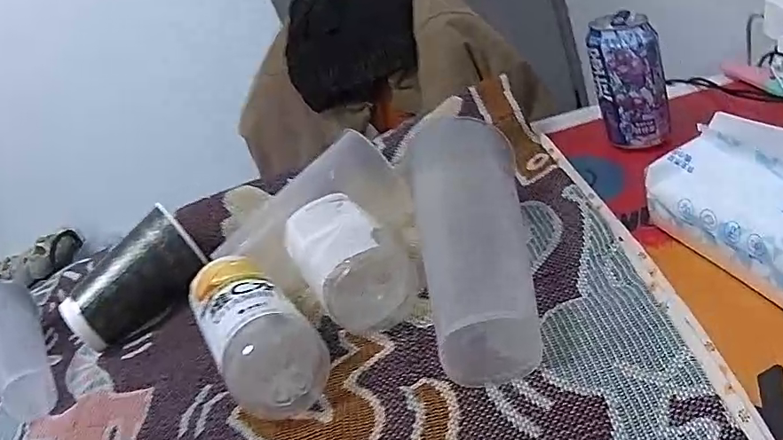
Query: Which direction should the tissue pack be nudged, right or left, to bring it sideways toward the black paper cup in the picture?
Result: left
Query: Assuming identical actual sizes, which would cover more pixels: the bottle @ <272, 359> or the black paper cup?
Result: the bottle
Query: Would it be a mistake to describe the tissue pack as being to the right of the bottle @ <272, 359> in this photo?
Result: no
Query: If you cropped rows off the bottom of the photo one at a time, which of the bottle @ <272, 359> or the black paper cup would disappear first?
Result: the bottle
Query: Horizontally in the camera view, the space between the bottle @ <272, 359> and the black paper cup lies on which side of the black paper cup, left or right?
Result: right
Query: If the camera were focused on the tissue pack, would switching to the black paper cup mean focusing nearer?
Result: no
